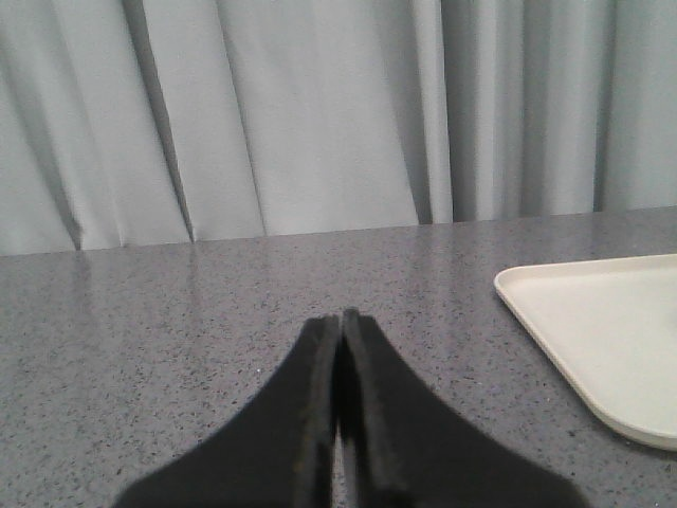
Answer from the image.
How far off is the surface at (126, 432) from whoever took this picture?
Options: 287 mm | 491 mm
287 mm
Could you check if the surface at (74, 37) is closer to the camera than 300 mm?
Options: Yes | No
No
The surface at (80, 107) is how far from the camera?
Options: 600 mm | 1126 mm
600 mm
what's the real distance the surface at (80, 107) to the surface at (525, 427)
Options: 1612 mm | 337 mm | 957 mm | 568 mm
568 mm
camera to the surface at (546, 129) distance pls
Options: 634 mm | 1367 mm | 432 mm | 931 mm
634 mm
Is the surface at (303, 235) nearer than 1000 mm to the camera or not?
Options: No | Yes
Yes
Need depth of the surface at (525, 427) from the camera.
Options: 666 mm | 420 mm | 167 mm | 265 mm
265 mm
